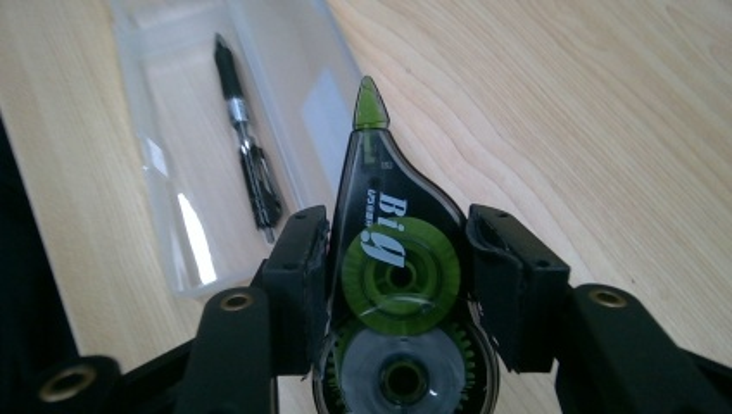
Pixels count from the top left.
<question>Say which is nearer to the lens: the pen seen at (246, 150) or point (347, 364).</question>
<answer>point (347, 364)</answer>
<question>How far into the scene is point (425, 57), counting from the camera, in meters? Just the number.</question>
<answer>0.243</answer>
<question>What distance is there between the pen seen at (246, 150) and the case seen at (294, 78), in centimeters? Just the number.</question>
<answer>6.1</answer>
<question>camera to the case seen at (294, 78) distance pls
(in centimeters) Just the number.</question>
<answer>23.9</answer>
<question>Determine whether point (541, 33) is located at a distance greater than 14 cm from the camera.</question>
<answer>yes</answer>
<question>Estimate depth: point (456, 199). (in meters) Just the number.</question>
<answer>0.210</answer>
